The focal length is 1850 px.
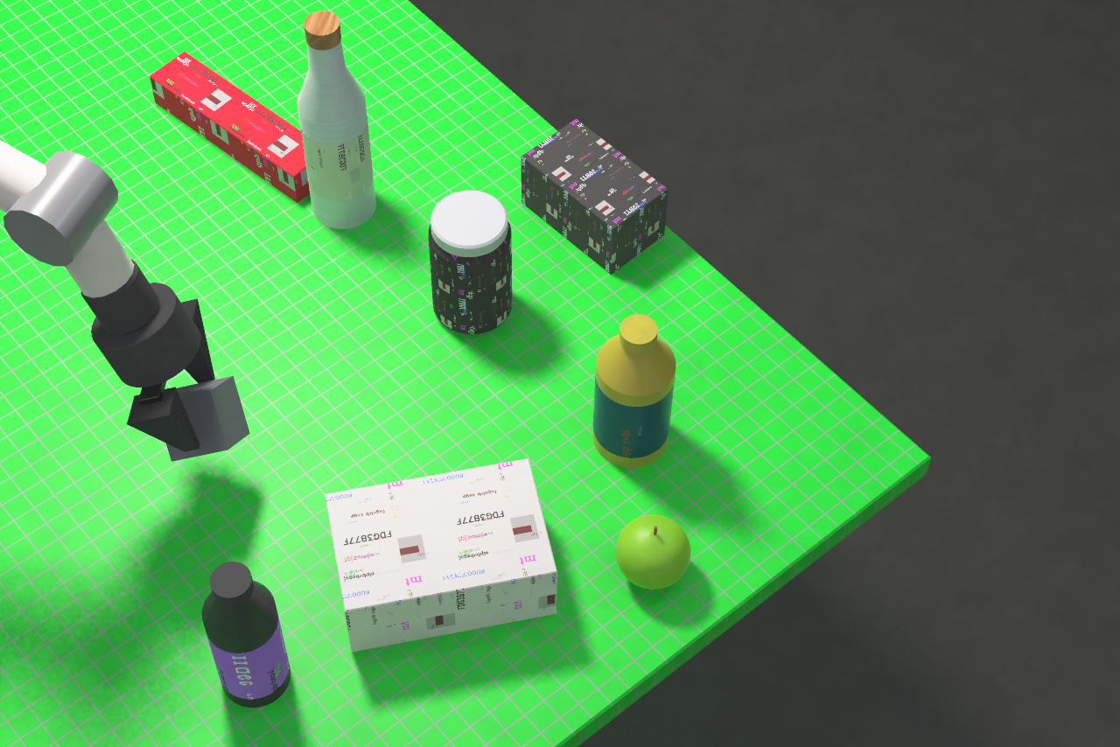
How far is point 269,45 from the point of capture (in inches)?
73.40

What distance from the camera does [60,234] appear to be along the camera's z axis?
1.310 meters

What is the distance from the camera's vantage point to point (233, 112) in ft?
5.766

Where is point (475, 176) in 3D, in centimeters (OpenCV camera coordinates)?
(-8.1, -18.8, 176.4)

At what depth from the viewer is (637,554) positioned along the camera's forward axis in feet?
4.803

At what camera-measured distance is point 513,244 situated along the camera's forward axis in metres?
1.715

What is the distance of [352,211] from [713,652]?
2.458 ft

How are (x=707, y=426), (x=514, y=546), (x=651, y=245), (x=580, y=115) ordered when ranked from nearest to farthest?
(x=514, y=546)
(x=707, y=426)
(x=651, y=245)
(x=580, y=115)

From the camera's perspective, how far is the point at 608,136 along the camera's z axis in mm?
2632

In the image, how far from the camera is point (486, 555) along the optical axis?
56.71 inches

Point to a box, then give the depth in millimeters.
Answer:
(593, 196), 1664 millimeters

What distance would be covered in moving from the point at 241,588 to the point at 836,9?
1.753 m

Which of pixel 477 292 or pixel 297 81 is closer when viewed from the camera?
pixel 477 292

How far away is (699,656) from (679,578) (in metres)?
0.690

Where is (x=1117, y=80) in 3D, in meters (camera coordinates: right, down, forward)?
(0.818, -0.429, 2.712)

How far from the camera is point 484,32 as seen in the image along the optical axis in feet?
9.033

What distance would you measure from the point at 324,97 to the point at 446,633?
18.75 inches

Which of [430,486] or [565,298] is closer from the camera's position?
[430,486]
